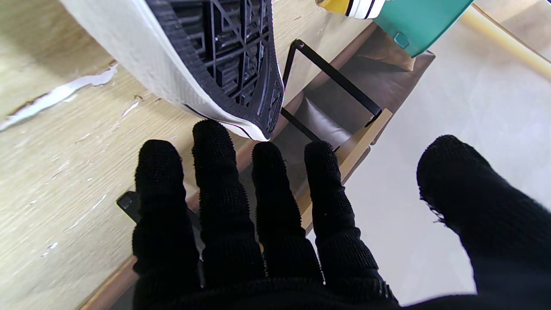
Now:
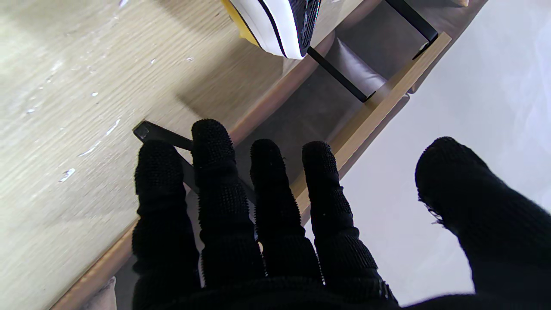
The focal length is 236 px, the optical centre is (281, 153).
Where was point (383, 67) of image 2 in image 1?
[346, 122]
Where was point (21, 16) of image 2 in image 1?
[44, 138]
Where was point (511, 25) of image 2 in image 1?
[447, 87]
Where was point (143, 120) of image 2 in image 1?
[127, 191]
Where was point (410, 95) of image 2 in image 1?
[371, 147]
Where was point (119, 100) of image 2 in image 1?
[109, 179]
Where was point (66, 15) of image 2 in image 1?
[79, 130]
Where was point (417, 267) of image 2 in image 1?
out of view
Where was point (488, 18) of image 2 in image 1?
[428, 81]
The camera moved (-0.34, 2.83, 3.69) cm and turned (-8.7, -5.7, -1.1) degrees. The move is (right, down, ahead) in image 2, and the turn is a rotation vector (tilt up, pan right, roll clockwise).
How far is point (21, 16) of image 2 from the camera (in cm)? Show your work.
Match in image 1: (44, 138)
Lens distortion: too large to triangulate
Estimated depth ≈ 9.7 cm
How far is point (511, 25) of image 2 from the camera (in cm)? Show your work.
Match in image 1: (447, 87)
Lens distortion: too large to triangulate
Estimated depth ≈ 51.9 cm
